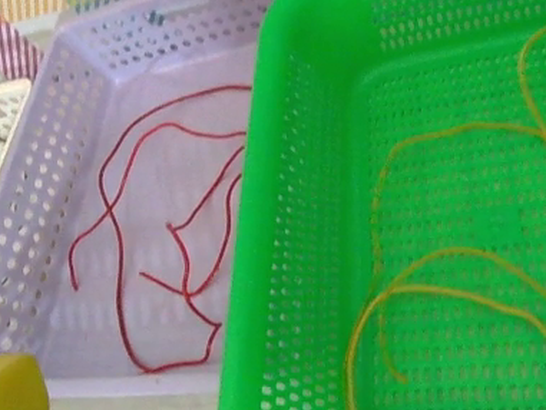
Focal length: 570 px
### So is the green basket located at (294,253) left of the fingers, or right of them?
Left, that's it.

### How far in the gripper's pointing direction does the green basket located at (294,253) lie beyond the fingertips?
I'd say 20.9 centimetres.

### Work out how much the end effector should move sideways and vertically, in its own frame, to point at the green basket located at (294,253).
Move 1.5 centimetres left and 11.9 centimetres down.

